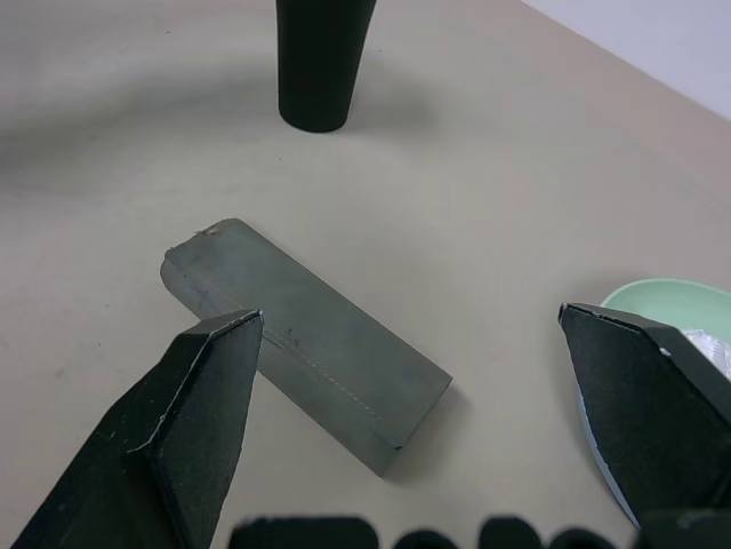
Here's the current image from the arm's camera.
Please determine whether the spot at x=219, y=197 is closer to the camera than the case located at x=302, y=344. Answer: no
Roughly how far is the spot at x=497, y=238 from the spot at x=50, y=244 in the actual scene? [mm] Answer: 276 mm
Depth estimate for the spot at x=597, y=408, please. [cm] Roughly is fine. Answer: 9 cm
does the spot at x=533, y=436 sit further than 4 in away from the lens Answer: yes
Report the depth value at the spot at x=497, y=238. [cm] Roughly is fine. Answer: 31 cm
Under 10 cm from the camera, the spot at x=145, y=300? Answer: no
